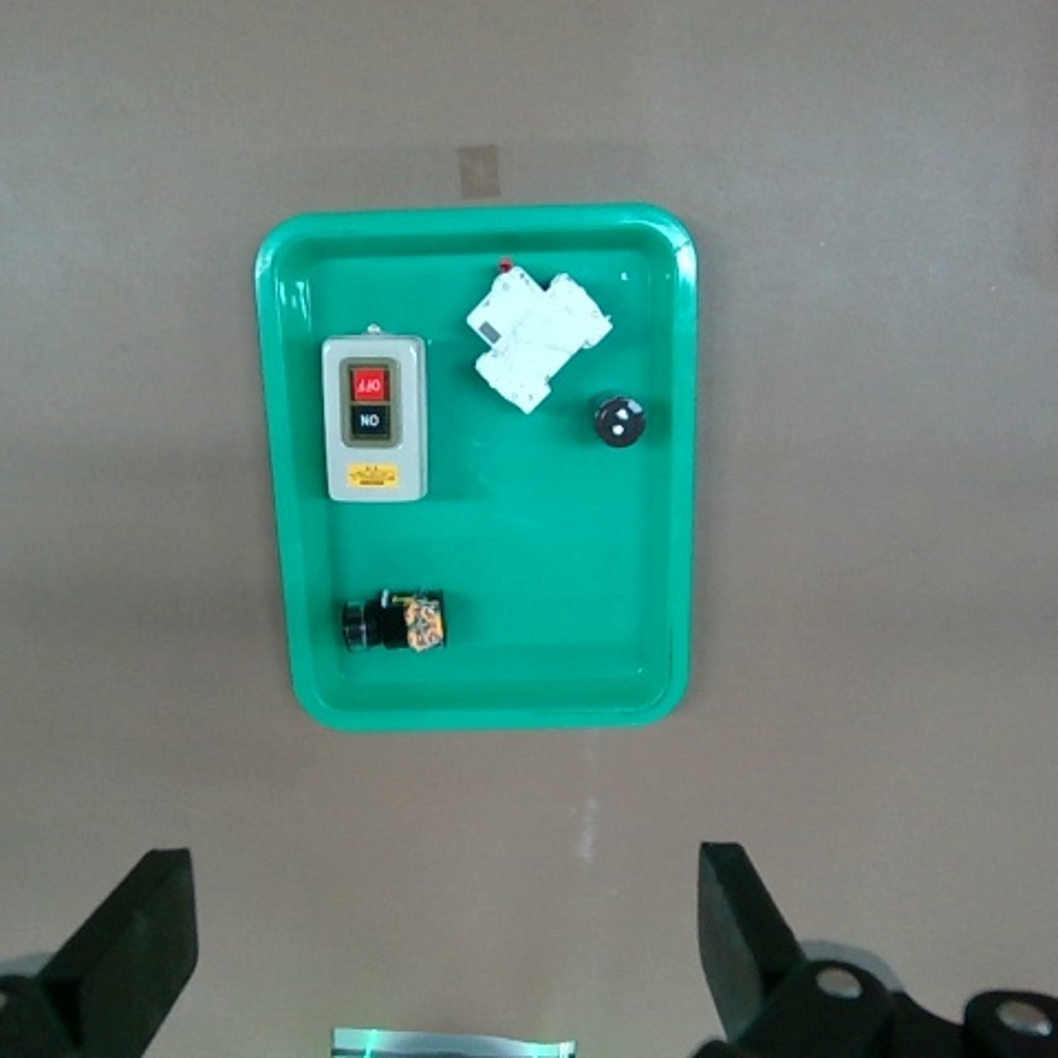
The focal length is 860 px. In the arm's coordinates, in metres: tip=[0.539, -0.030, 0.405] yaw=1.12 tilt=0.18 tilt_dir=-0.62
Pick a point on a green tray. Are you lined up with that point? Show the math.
Green tray: at (554, 538)
Where the gripper would land: (507, 471)
Gap right in the picture: about 0.030 m
Gap up in the picture: about -0.046 m
Picture right, in the arm's axes = (cos(yaw), sin(yaw)) = (cos(1.12), sin(1.12)) = (0.436, 0.900)
Picture up, in the arm's axes = (-sin(yaw), cos(yaw)) = (-0.900, 0.436)
Move = gap right * picture right + gap up * picture up = 0.030 * (0.436, 0.900) + (-0.046) * (-0.900, 0.436) = (0.054, 0.007) m
Target = tip + move = (0.539, -0.030) + (0.054, 0.007) = (0.593, -0.023) m
Distance to move = sqrt(0.054^2 + 0.007^2) = 0.054 m
Lined up (within 0.02 m)? 0.054 >= 0.02, so no
